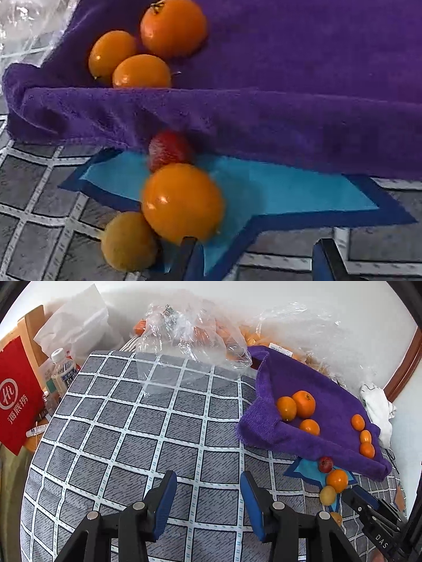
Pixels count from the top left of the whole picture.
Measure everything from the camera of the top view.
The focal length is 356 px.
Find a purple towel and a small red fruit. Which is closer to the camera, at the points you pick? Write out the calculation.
Purple towel: pixel (336, 43), depth ≈ 20.1 cm
Small red fruit: pixel (169, 149), depth ≈ 15.6 cm
Compare the depths: 15.6 < 20.1
Closer to the camera: small red fruit
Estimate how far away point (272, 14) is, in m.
0.233
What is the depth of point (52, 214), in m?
0.168
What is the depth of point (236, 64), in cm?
20.4
